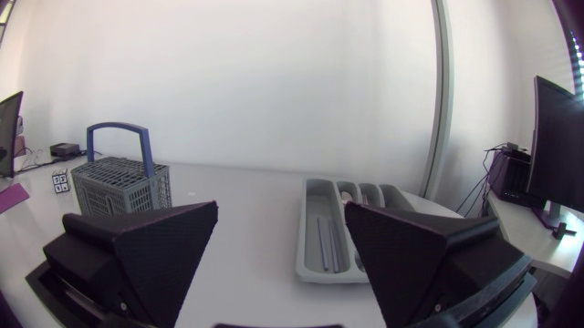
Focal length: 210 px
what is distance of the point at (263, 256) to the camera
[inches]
About 12.9 inches
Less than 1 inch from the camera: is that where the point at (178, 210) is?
No
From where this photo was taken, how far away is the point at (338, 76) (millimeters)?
About 746 millimeters
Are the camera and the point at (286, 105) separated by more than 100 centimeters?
No
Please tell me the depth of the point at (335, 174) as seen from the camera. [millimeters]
About 834 millimeters
